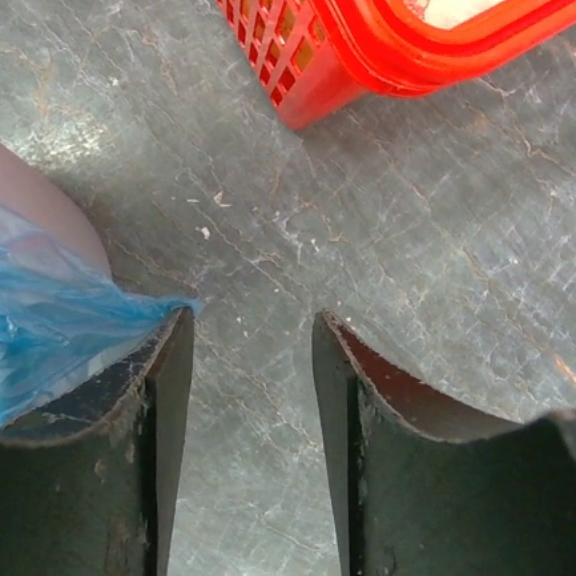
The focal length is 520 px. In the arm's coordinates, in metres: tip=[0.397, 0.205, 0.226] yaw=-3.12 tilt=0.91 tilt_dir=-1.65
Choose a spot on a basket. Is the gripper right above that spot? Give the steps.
Basket: pixel (327, 33)
Where the gripper would land: (215, 289)
Error right in the picture ≈ 0.020 m
Error up in the picture ≈ 0.078 m
Picture right, in the arm's axes = (cos(yaw), sin(yaw)) = (cos(-3.12), sin(-3.12)) = (-1.000, -0.022)
Picture up, in the arm's axes = (-sin(yaw), cos(yaw)) = (0.022, -1.000)
Move = error right · picture right + error up · picture up = 0.020 · (-1.000, -0.022) + 0.078 · (0.022, -1.000) = (-0.018, -0.078) m
New position = tip + move = (0.397, 0.205) + (-0.018, -0.078) = (0.379, 0.127) m
Length of the move = √((-0.018)² + (-0.078)²) = 0.080 m
Lined up (within 0.02 m)? 0.080 ≥ 0.02, so no
